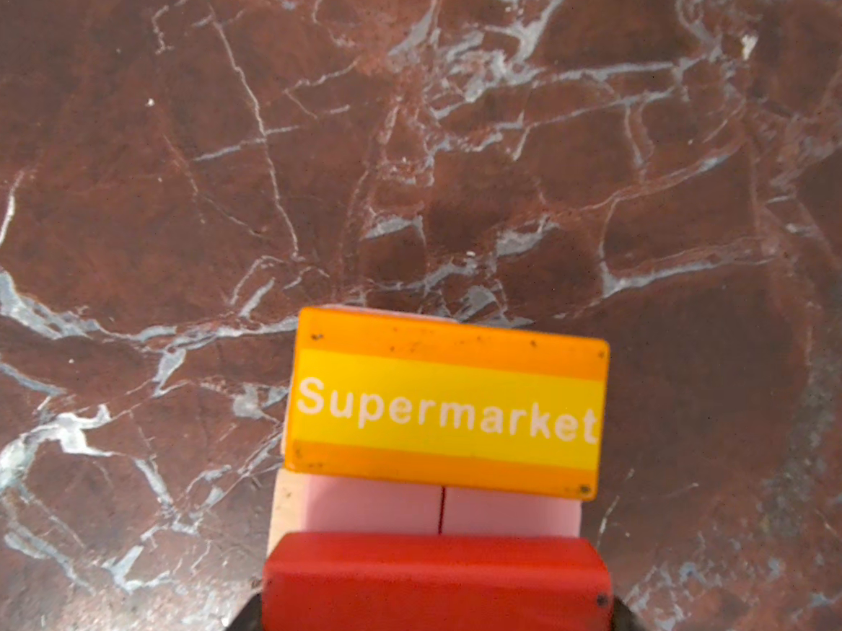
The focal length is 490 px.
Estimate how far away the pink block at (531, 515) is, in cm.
9.7
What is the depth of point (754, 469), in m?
0.137
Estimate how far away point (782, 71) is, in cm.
13.8
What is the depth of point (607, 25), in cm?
13.7
